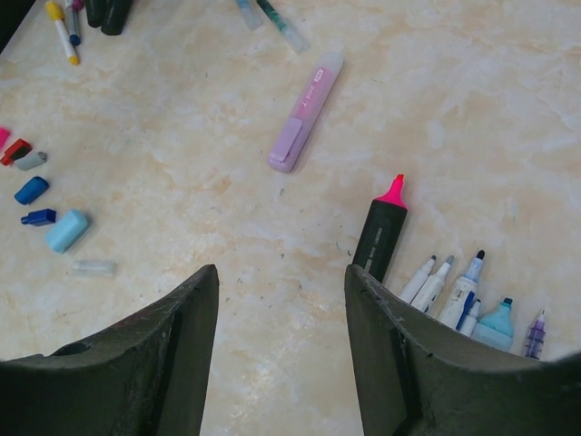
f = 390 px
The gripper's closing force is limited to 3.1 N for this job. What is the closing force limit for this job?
The closing force limit is 3.1 N.
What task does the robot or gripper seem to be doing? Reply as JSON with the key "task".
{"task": "picking up or sorting pens and markers on a table"}
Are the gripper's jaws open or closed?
Open, with a gap between them
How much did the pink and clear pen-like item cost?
The photo can't show what it cost.
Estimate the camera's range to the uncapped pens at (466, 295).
The depth of the uncapped pens at (466, 295) is 26.4 cm.
